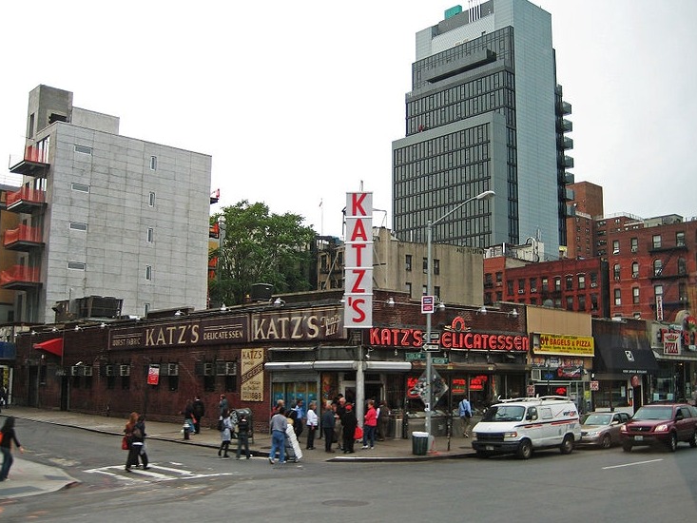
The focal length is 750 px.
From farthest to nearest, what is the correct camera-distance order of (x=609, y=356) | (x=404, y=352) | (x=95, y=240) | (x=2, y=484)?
(x=95, y=240) → (x=609, y=356) → (x=404, y=352) → (x=2, y=484)

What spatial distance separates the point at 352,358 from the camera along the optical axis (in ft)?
99.0

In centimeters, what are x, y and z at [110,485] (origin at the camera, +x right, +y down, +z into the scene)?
(-594, 560, 1888)

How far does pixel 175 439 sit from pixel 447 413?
38.2 feet

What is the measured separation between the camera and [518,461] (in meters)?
24.3

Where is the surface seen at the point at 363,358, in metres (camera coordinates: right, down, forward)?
(0.61, 3.85, 30.03)

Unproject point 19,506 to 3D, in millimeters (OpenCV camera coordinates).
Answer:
(-6864, 5110, 15788)

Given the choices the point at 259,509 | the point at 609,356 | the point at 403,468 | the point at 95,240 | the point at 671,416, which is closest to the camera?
the point at 259,509

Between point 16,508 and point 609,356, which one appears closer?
point 16,508

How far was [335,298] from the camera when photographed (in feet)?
110

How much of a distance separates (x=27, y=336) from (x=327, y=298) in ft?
106

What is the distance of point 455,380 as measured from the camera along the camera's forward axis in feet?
112

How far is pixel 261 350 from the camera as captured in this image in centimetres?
3366

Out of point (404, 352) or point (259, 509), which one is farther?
point (404, 352)

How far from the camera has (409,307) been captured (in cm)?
3223

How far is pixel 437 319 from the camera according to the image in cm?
3318

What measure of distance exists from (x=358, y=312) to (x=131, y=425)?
10.9 metres

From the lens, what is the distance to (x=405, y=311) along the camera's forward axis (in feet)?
105

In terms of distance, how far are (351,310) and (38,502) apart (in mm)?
15544

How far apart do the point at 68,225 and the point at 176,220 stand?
10521 mm

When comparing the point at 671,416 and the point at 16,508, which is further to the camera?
the point at 671,416

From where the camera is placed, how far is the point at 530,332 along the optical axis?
37.7 m

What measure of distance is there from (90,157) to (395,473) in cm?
5254
